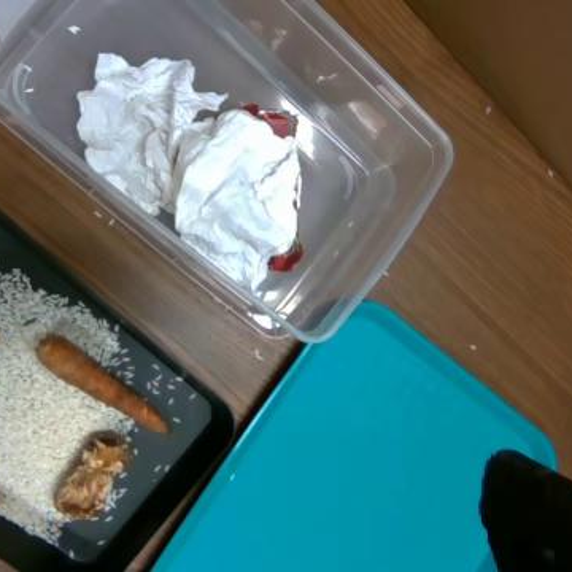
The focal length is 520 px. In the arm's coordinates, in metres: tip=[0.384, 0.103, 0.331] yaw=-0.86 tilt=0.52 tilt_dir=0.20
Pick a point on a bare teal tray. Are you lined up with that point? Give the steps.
Bare teal tray: at (343, 490)
Spot straight below the gripper: (124, 326)
Offset right in the picture: about 0.196 m
Offset up in the picture: about -0.151 m
Picture right, in the arm's axes = (cos(yaw), sin(yaw)) = (cos(-0.86), sin(-0.86)) = (0.652, -0.758)
Picture up, in the arm's axes = (-sin(yaw), cos(yaw)) = (0.758, 0.652)
Move = offset right * picture right + offset up * picture up = 0.196 * (0.652, -0.758) + (-0.151) * (0.758, 0.652) = (0.013, -0.247) m
New position = tip + move = (0.384, 0.103) + (0.013, -0.247) = (0.397, -0.144) m
Distance to move = sqrt(0.013^2 + (-0.247)^2) = 0.247 m
Lined up (within 0.02 m)? 0.247 >= 0.02, so no
